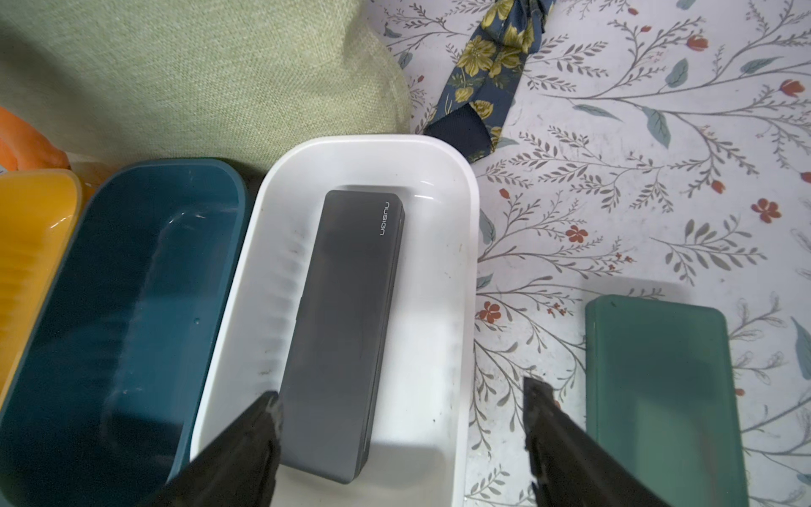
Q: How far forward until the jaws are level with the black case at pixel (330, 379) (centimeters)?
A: Approximately 8.2 centimetres.
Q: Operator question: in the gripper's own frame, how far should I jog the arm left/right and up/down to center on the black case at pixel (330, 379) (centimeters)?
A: Left: 5.3 centimetres and down: 8.3 centimetres.
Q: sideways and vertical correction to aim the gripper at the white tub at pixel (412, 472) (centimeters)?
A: Right: 0.7 centimetres and down: 13.5 centimetres.
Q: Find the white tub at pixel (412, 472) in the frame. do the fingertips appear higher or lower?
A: Higher.
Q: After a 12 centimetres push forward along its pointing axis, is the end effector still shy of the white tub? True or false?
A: False.
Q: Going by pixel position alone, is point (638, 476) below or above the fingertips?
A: Below.
